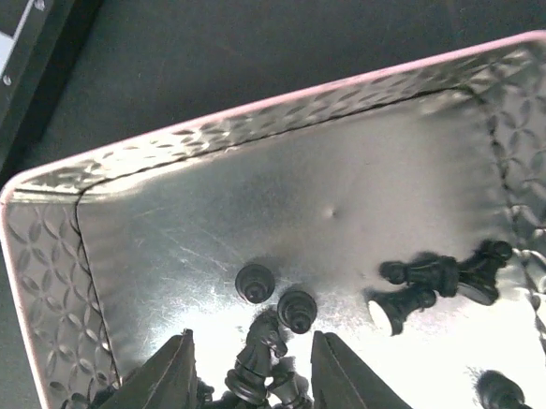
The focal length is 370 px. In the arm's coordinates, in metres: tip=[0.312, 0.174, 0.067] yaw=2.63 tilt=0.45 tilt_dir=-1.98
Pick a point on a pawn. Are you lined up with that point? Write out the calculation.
Pawn: pixel (501, 395)
Where the gripper would land: (258, 306)
Gap right in the picture ≈ 0.091 m
Gap up in the picture ≈ -0.031 m
Picture right, in the arm's axes = (cos(yaw), sin(yaw)) = (cos(2.63), sin(2.63)) = (-0.872, 0.490)
Picture up, in the arm's axes = (-sin(yaw), cos(yaw)) = (-0.490, -0.872)
Move = gap right × picture right + gap up × picture up = 0.091 × (-0.872, 0.490) + (-0.031) × (-0.490, -0.872) = (-0.064, 0.072) m
Target = tip + move = (0.312, 0.174) + (-0.064, 0.072) = (0.248, 0.246) m
Distance to move = √((-0.064)² + 0.072²) = 0.096 m
Lined up (within 0.02 m)? 0.096 ≥ 0.02, so no
